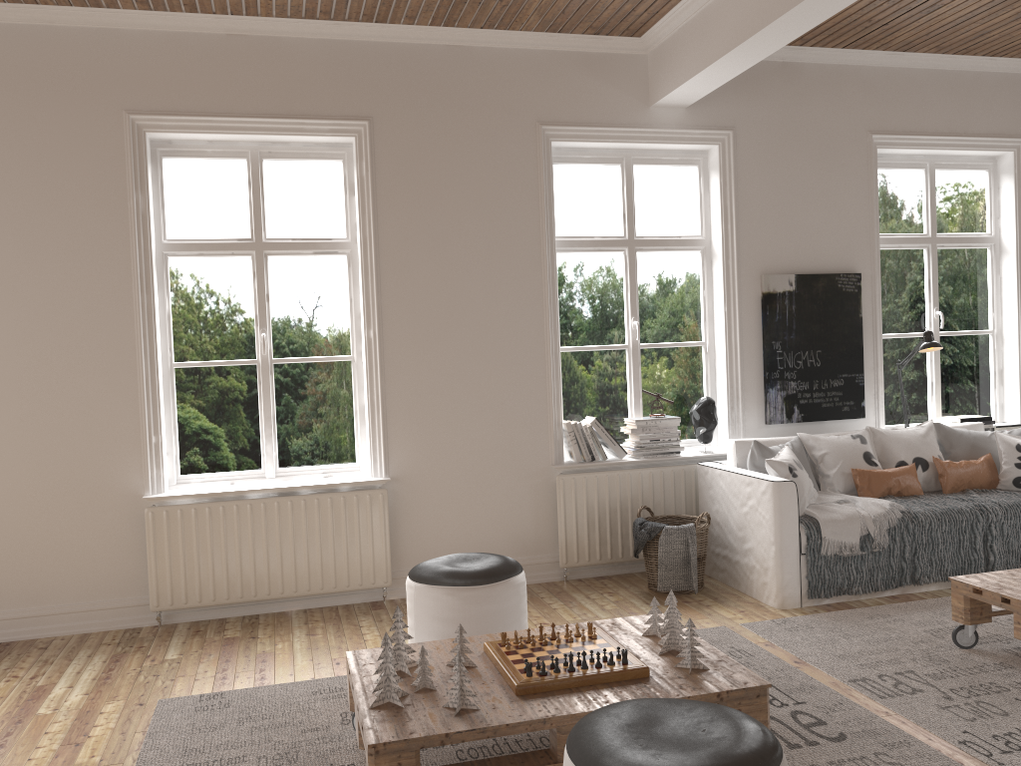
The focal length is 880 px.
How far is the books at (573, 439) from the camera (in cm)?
515.9
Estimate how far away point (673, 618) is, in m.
2.893
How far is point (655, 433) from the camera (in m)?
5.291
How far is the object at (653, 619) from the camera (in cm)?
311.5
